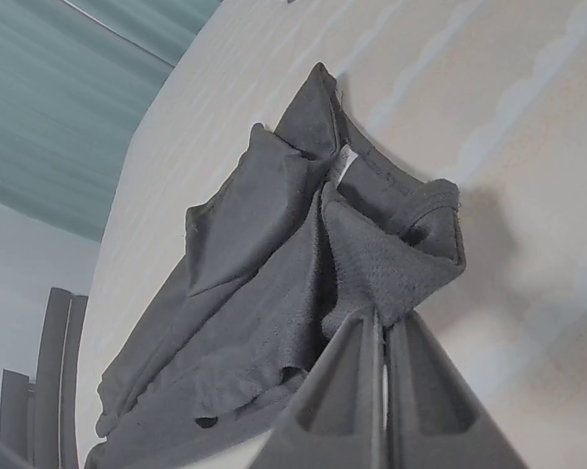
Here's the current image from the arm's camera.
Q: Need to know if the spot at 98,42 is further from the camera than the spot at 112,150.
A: No
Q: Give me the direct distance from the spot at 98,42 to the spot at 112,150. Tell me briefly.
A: About 72.6 centimeters apart.
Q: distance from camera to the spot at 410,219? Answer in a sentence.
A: The depth is 13.2 centimeters.
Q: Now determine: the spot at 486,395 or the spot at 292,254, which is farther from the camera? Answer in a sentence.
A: The spot at 292,254, it's more distant.
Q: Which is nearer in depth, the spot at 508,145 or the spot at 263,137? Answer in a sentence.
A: It looks like the spot at 508,145 is nearer.
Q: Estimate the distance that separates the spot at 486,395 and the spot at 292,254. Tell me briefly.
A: Around 12.5 centimeters.
